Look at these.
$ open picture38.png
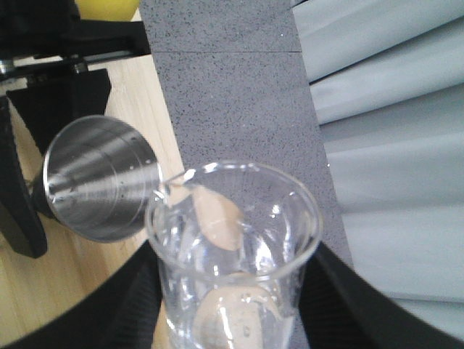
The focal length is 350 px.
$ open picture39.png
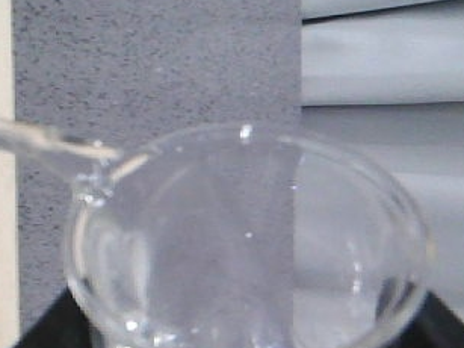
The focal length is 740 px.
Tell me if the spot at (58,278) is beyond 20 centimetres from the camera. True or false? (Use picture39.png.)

true

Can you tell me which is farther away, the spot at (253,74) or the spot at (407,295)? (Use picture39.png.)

the spot at (253,74)

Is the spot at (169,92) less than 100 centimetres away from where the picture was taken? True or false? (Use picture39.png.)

true

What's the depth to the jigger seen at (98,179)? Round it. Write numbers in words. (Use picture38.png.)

fifteen centimetres

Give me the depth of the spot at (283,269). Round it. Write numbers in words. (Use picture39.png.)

fourteen centimetres

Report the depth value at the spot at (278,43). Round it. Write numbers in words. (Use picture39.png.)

fifty-five centimetres

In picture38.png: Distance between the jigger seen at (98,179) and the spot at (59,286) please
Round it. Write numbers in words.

thirteen centimetres

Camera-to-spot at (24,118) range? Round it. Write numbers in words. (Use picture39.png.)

thirty-five centimetres

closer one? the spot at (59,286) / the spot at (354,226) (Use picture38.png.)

the spot at (59,286)

